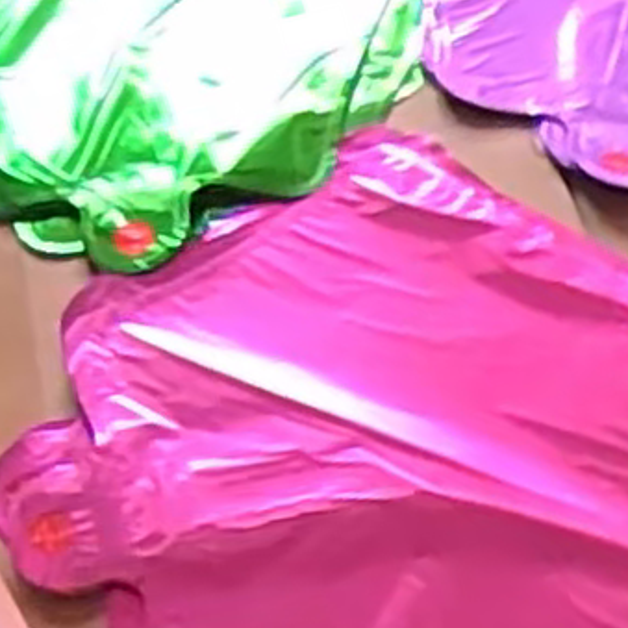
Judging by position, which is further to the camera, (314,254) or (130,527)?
(314,254)

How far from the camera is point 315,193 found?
545 millimetres

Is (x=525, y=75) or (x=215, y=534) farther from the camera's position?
(x=525, y=75)

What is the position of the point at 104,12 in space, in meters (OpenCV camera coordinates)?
(-0.098, -0.141, 0.608)

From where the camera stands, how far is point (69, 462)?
1.566ft

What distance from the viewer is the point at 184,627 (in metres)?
0.448

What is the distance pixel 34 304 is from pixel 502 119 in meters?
0.214

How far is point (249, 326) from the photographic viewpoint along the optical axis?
0.510 m

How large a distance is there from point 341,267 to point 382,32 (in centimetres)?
13.4

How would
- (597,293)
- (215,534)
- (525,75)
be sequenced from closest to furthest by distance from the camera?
(215,534) < (597,293) < (525,75)

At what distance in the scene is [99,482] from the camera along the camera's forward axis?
0.472 metres

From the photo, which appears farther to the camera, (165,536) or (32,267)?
(32,267)

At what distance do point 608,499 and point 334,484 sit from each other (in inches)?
3.72

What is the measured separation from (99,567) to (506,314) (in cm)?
17.9

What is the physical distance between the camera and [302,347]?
1.659ft

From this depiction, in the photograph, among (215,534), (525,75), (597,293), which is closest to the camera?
(215,534)

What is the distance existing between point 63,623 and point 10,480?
0.056m

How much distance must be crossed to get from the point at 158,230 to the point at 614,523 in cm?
20.6

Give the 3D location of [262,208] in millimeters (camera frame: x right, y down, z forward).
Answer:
(-21, -43, 544)

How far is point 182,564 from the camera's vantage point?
457 mm

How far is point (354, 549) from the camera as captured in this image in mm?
459

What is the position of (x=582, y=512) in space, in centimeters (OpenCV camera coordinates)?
(9.2, 6.7, 47.1)

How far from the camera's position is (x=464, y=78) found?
0.582 metres
